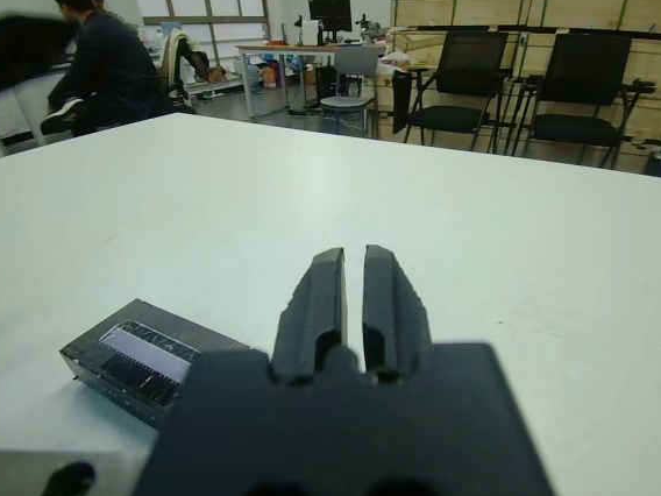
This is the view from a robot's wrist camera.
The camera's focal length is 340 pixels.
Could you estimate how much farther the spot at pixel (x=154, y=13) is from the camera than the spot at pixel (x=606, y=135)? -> approximately 2.07 m
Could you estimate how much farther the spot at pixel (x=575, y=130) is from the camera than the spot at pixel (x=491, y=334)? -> approximately 1.81 m
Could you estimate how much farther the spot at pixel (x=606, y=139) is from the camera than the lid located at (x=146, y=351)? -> approximately 1.78 m
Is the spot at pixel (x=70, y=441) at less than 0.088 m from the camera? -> no
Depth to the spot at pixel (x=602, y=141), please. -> approximately 2.01 m
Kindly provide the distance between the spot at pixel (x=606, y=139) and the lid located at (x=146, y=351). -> approximately 2.61 m
